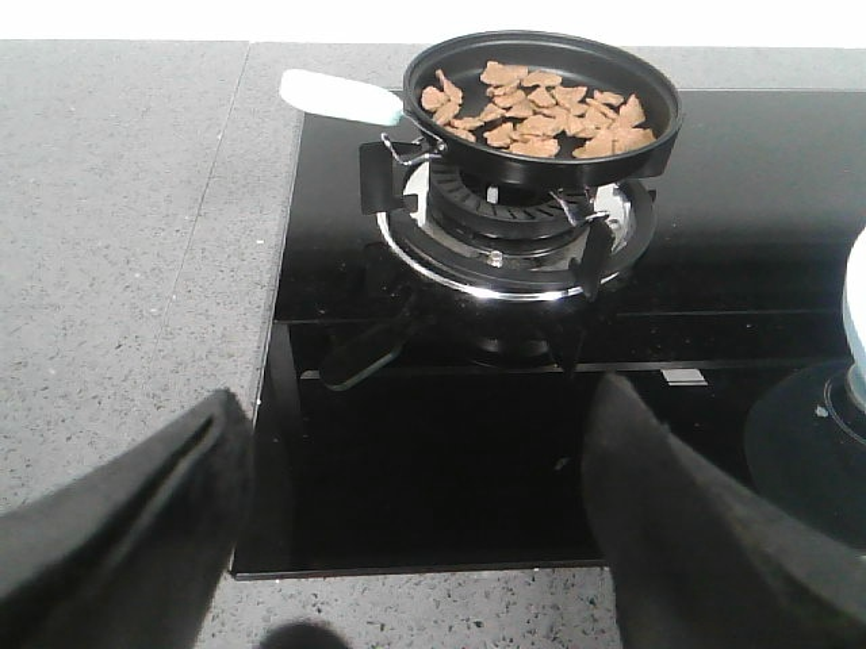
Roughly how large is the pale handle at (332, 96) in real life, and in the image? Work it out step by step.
True span ≈ 6.3 cm
Endpoints: (280, 86), (402, 110)
Span in pixels = √((402 − 280)² + (110 − 86)²) = 124 px
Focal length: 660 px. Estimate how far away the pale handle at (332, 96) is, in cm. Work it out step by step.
Depth = focal length × true span ÷ span in pixels = 660 × 6.3 ÷ 124 = 33.5 cm
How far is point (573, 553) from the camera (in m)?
0.284
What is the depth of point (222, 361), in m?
0.355
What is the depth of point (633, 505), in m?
0.099
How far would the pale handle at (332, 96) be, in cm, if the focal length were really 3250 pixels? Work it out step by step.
Depth = focal length × true span ÷ span in pixels = 3250 × 6.3 ÷ 124 = 165.1 cm
